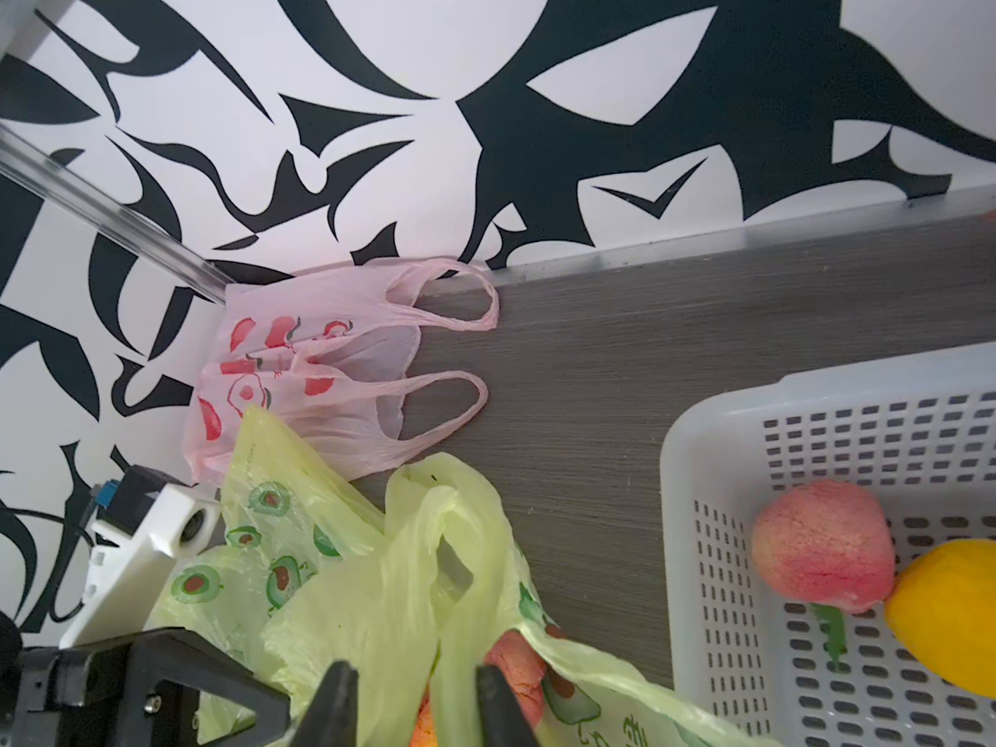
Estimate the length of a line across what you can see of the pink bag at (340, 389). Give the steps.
Real size ≈ 22.8 cm
Edge pixels: (338, 268), (343, 475)
Apparent size = √((343 - 338)² + (475 - 268)²) = 207 px
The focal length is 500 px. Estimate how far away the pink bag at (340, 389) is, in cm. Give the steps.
Distance = focal length × real size / apparent size = 500 × 22.8 / 207 = 55.1 cm
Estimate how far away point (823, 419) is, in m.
0.25
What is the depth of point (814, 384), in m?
0.25
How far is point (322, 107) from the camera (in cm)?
41.9
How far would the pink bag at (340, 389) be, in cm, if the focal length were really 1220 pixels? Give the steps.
Distance = focal length × real size / apparent size = 1220 × 22.8 / 207 = 134.4 cm
